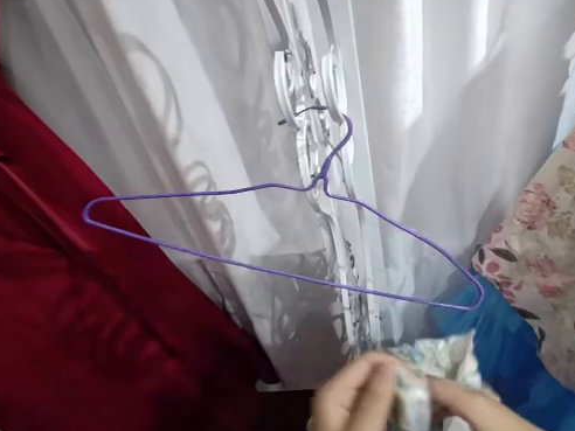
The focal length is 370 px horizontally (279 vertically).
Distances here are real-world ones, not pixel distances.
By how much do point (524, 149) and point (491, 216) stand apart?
21.2 cm

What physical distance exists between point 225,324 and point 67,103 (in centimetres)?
74.6

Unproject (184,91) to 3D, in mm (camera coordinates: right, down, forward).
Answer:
(-155, -251, 573)

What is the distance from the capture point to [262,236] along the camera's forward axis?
853mm

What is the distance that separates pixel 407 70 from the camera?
1.544ft

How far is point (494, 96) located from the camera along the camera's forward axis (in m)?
0.519

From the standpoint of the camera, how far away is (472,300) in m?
0.816

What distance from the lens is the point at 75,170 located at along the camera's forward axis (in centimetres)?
62.5

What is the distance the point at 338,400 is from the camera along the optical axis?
31.5 cm

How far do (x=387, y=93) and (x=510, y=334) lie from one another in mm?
663

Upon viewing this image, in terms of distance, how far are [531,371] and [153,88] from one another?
0.888 metres

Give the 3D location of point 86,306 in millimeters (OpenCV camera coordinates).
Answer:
(-288, 169, 694)

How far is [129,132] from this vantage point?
690 mm

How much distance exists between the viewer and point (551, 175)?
1.685 ft

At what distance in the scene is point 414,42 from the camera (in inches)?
17.37

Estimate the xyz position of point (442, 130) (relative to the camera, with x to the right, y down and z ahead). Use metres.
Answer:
(0.262, -0.189, 0.569)
